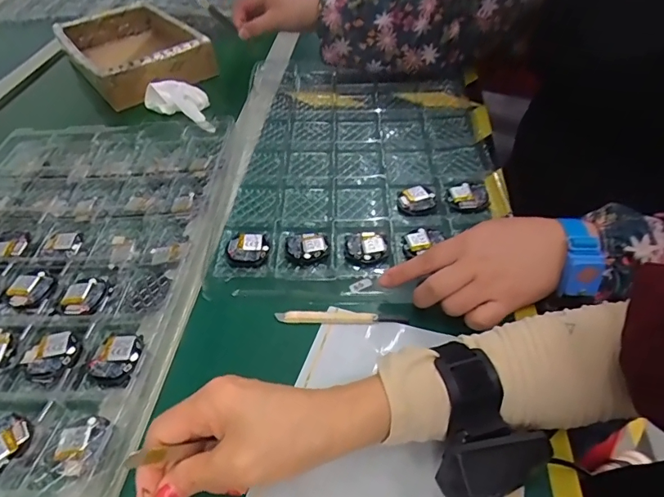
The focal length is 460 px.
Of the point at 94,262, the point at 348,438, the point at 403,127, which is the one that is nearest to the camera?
the point at 348,438

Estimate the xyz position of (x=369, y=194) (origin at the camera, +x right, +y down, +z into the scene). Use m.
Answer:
(0.042, -0.060, 0.517)

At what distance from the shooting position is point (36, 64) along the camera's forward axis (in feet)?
2.530

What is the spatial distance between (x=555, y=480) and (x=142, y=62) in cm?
71.3

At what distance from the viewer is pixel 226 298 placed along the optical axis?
418mm

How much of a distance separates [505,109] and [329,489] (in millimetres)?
770

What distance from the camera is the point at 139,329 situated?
38.7 centimetres

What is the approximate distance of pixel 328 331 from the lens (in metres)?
0.394

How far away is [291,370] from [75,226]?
280mm

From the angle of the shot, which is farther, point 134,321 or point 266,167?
point 266,167

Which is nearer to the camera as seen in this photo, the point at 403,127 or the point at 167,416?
the point at 167,416

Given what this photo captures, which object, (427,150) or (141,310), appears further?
(427,150)

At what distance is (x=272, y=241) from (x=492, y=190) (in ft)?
0.796

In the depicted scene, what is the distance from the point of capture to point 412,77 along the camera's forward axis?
676 millimetres

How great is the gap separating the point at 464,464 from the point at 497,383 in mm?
53

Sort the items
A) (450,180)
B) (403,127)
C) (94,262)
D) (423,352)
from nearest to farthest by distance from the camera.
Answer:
(423,352) → (94,262) → (450,180) → (403,127)

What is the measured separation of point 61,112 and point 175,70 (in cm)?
23.3

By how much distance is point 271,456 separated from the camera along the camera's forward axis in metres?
0.243

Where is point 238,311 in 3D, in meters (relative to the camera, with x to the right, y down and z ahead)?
(-0.085, 0.057, 0.419)

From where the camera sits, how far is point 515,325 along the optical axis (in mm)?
315

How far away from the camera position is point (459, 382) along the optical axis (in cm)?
28.2

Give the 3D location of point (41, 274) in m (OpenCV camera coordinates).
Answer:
(-0.277, 0.025, 0.442)

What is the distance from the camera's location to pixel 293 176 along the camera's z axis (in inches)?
21.08
